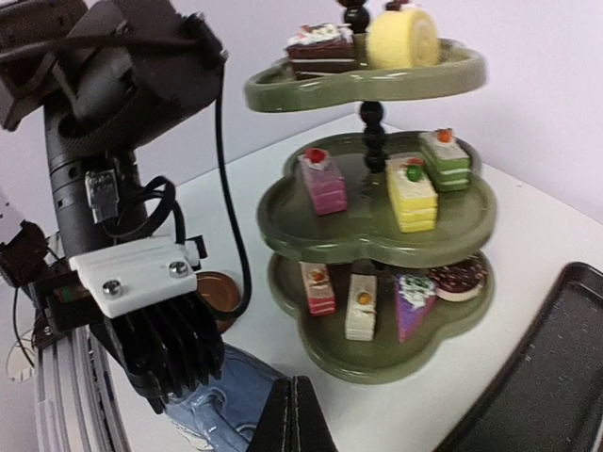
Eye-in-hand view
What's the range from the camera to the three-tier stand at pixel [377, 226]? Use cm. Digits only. 25.8
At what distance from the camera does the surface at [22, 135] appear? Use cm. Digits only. 44.0
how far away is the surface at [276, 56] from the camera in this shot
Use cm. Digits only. 65.3
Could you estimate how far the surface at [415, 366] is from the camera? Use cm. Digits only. 28.1
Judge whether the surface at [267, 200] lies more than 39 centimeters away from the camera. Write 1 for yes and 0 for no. 0
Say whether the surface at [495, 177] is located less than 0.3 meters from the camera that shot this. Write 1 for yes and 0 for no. 0
